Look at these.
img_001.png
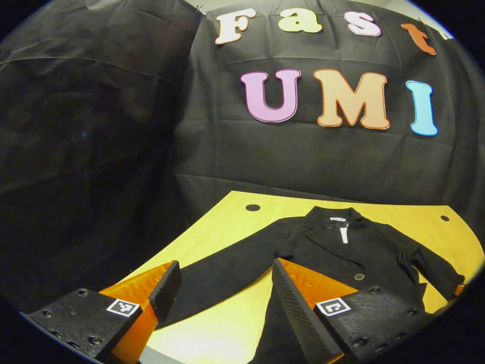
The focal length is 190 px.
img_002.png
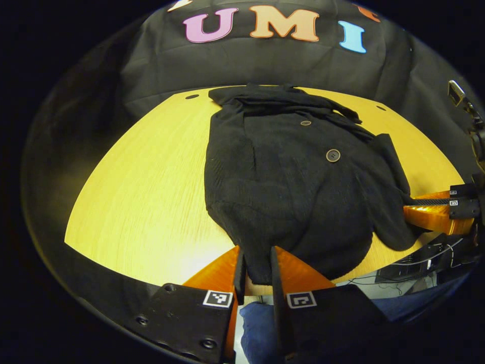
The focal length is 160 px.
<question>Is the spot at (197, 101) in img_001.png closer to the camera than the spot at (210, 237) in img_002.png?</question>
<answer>No.</answer>
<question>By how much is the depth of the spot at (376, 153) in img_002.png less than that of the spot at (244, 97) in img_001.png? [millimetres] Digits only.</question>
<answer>610</answer>
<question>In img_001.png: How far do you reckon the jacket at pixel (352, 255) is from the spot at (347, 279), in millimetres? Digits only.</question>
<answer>95</answer>
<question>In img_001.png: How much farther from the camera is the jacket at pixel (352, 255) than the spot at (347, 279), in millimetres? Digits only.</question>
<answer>75</answer>
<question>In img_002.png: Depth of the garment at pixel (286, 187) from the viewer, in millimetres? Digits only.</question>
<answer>165</answer>
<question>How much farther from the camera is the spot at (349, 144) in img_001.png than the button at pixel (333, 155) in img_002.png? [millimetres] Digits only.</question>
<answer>484</answer>
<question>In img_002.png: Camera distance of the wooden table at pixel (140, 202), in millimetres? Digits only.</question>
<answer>184</answer>
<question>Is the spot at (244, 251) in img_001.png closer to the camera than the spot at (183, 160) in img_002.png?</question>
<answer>No.</answer>
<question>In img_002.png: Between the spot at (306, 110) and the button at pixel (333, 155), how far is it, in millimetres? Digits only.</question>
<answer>157</answer>
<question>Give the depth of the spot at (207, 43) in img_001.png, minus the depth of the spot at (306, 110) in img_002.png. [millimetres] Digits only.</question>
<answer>458</answer>
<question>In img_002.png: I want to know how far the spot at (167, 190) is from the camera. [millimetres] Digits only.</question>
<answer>195</answer>
